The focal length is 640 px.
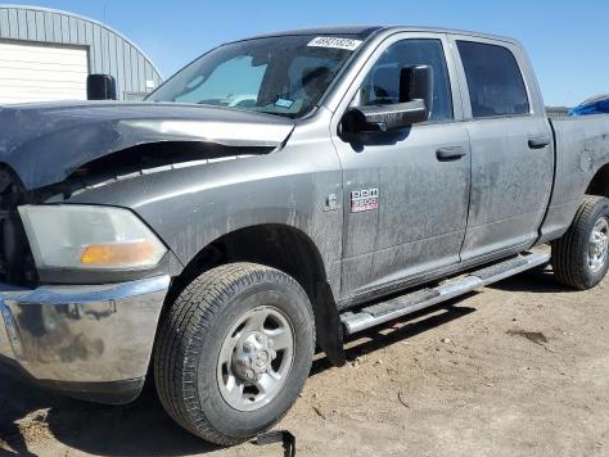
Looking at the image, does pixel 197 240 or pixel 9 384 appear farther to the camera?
pixel 9 384

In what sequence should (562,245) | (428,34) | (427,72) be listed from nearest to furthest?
(427,72), (428,34), (562,245)

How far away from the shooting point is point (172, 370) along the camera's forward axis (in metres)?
2.66

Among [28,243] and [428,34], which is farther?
[428,34]

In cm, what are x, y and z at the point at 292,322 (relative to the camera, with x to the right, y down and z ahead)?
(-6, 45, 308)

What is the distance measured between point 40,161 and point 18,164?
0.31 feet

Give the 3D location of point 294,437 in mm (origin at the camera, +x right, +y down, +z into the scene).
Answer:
(-47, 1006, 3084)

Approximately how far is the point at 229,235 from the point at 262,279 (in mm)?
312

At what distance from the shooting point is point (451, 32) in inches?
169

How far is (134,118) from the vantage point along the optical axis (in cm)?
261

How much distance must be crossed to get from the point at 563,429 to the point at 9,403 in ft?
9.40

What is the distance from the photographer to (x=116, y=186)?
2502 millimetres

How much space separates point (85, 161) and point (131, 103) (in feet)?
3.01

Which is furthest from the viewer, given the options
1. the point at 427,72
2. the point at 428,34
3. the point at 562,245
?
the point at 562,245

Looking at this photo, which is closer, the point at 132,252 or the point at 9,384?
the point at 132,252

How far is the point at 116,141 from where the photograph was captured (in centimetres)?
248

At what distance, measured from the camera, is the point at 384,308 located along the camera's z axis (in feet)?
11.9

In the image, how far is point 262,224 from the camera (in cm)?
295

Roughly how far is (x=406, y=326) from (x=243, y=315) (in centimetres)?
222

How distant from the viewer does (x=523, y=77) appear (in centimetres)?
495

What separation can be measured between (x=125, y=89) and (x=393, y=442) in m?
23.4

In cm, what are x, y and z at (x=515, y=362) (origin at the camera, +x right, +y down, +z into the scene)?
(136, 87, 415)

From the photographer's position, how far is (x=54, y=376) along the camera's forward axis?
2.52 metres
